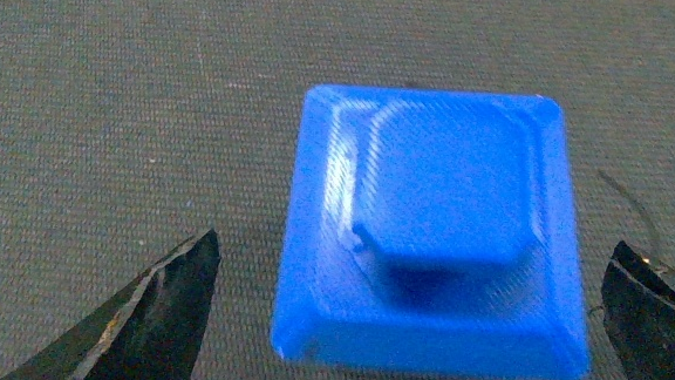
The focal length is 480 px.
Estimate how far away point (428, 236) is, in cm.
6.6
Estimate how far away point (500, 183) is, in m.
0.071
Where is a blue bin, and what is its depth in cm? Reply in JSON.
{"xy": [429, 263], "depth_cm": 6.5}
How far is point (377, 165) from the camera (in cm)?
7.2
